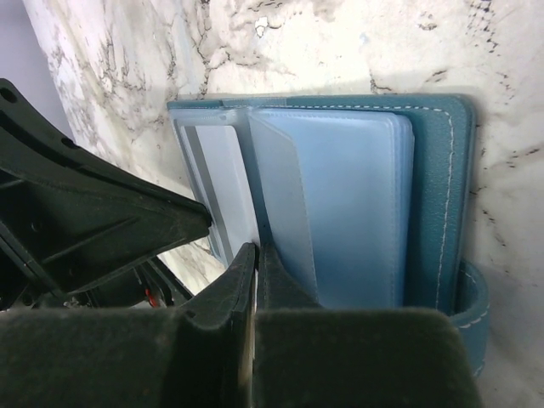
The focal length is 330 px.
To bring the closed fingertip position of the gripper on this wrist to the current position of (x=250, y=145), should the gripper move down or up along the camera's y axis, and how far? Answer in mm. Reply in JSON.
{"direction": "up", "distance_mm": 44}

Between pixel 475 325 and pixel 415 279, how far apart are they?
0.073 feet

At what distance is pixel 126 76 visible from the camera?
0.24 m

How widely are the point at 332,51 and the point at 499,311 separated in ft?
0.27

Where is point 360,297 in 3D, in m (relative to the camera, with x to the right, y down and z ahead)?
(0.030, 0.031, 0.114)

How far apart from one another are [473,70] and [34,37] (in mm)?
701

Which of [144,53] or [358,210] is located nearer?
[358,210]

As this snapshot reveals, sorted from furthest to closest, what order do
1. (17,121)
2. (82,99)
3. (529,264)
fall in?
(82,99) → (17,121) → (529,264)

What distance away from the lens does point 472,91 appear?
2.80 inches

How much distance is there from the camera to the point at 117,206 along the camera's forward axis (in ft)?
0.54

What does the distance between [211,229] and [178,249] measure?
0.414 feet

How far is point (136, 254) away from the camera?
178mm

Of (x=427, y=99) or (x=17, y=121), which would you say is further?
(x=17, y=121)

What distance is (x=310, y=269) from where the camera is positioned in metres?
0.13

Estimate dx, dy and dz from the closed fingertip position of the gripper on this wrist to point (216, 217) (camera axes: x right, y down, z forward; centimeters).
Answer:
(-2.5, -1.4, 3.2)

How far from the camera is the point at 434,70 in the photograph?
2.97 inches

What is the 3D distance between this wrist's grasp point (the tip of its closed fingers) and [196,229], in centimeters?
4.7

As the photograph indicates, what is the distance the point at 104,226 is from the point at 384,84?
0.15 m

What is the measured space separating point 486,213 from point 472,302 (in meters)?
0.02

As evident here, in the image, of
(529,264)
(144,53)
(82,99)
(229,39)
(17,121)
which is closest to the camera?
(529,264)

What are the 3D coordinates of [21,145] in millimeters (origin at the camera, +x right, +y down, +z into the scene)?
(-112, -27, 147)

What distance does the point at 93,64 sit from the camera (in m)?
0.31

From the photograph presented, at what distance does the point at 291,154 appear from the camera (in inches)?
4.69

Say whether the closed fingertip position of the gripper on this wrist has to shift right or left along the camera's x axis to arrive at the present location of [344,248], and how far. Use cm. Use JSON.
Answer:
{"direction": "right", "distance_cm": 3.0}

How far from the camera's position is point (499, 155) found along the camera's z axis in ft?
0.23

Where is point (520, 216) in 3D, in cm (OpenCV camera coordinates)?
(5.4, 0.2, 7.2)

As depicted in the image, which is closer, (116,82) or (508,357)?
(508,357)
